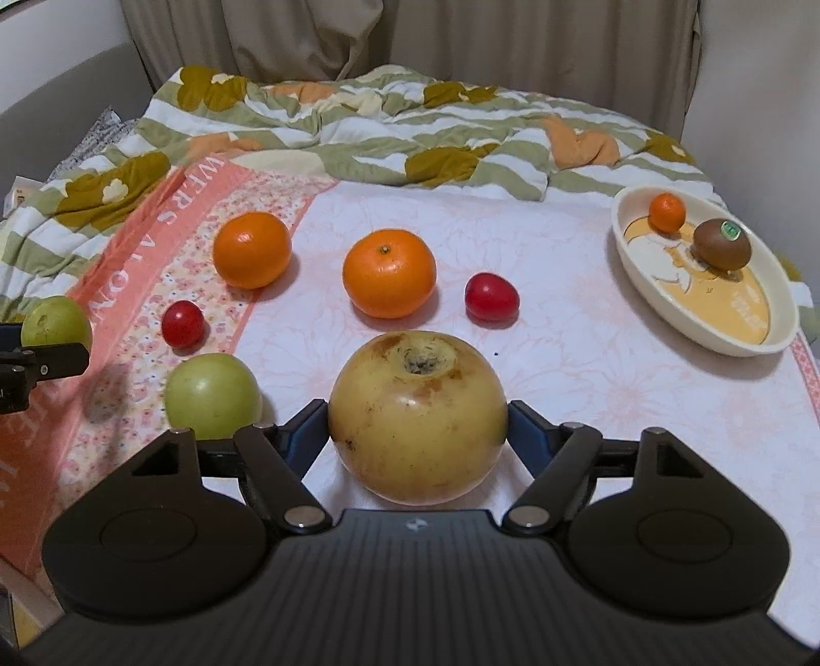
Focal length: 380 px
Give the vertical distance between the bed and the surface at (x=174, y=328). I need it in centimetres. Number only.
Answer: 1.9
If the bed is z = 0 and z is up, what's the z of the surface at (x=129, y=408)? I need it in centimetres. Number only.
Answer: 0.0
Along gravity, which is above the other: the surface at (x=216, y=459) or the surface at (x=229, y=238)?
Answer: surface at (x=216, y=459)
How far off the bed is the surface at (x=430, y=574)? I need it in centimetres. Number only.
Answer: 13.1
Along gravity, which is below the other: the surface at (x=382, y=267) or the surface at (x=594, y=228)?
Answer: surface at (x=594, y=228)
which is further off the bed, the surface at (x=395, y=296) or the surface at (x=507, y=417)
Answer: surface at (x=507, y=417)
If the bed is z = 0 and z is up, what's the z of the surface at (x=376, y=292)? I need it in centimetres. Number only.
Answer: 2.8
